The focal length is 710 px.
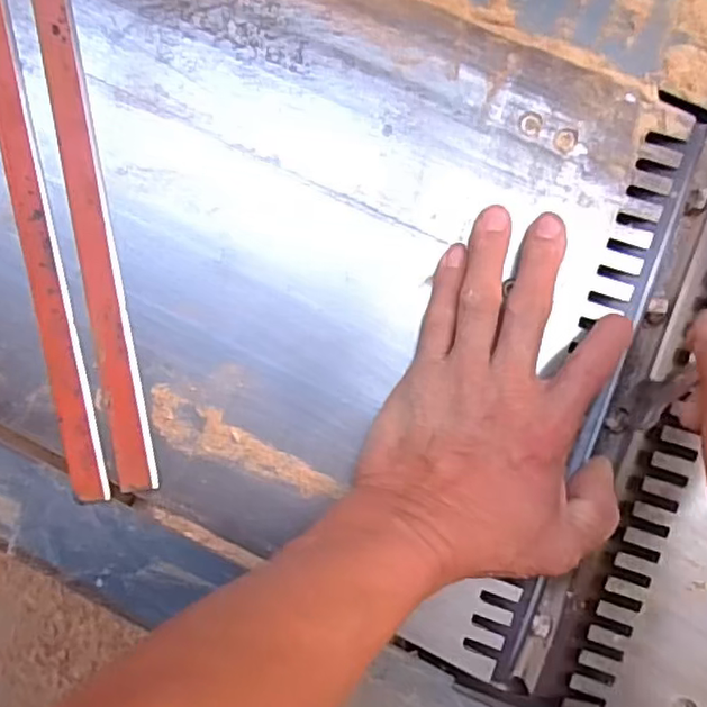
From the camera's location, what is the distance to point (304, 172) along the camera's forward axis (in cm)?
38.3

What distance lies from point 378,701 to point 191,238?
0.908ft

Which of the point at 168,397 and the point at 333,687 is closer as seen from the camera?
the point at 333,687

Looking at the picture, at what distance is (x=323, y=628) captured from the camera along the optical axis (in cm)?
26.2

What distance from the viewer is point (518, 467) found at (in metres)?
0.329

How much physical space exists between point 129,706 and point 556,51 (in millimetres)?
352

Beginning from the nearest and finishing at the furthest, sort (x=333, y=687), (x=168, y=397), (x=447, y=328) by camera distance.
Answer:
(x=333, y=687), (x=447, y=328), (x=168, y=397)

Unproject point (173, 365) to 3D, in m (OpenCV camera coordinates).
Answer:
(-0.101, 0.007, 0.390)

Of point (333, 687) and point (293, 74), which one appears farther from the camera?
point (293, 74)

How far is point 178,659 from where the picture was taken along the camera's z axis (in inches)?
8.92

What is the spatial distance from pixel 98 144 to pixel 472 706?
0.372 metres

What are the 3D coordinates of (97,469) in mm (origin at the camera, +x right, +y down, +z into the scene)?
(-147, 66, 395)

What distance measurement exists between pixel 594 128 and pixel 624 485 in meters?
0.186

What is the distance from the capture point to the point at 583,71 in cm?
37.0

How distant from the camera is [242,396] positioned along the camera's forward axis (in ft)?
1.273

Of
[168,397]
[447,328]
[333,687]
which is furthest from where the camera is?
[168,397]

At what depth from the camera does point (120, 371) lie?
1.287 ft

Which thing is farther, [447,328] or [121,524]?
[121,524]

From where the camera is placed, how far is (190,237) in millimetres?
388

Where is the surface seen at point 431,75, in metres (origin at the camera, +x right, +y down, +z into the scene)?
(0.040, -0.145, 0.376)

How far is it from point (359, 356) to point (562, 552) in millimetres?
140

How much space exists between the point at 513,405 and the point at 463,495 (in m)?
0.048

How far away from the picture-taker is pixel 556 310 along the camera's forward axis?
0.376 metres
